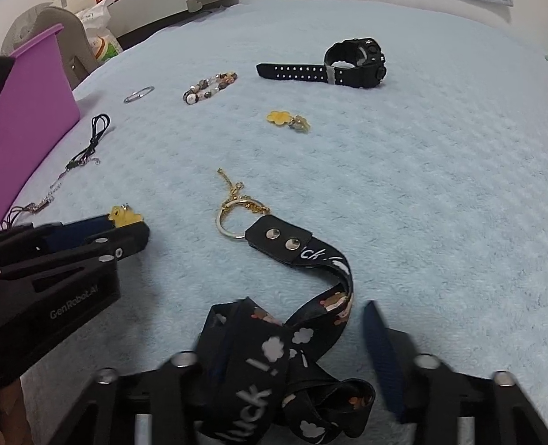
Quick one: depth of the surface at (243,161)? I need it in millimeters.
185 mm
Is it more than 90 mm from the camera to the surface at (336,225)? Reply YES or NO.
YES
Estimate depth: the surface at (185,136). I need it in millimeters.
224 mm
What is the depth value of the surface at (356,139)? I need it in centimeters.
18.5 cm
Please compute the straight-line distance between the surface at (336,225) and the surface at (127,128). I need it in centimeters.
26.5 cm
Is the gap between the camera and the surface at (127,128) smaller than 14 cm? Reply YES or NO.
NO
